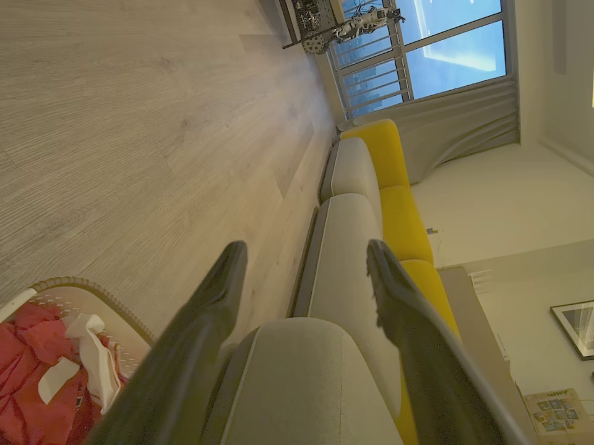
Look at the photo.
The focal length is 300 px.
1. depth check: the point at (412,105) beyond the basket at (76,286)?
yes
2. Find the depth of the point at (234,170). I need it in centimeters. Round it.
108 cm
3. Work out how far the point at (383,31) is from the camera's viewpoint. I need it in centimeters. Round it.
330 cm
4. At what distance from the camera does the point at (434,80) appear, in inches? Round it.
135 in
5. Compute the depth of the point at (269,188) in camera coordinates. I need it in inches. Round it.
53 in
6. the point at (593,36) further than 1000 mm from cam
yes
